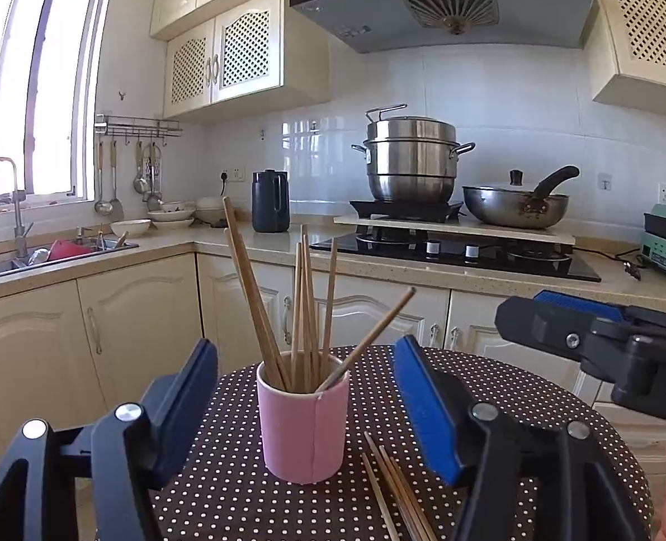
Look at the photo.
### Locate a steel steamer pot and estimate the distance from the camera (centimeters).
(414, 162), 89.9 cm

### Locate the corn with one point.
I can't see the corn here.

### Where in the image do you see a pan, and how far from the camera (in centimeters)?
(517, 204), 74.0 cm

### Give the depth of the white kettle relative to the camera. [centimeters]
I can't find the white kettle in this picture.

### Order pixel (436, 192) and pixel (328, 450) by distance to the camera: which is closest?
pixel (328, 450)

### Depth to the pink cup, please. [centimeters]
about 26.6 cm

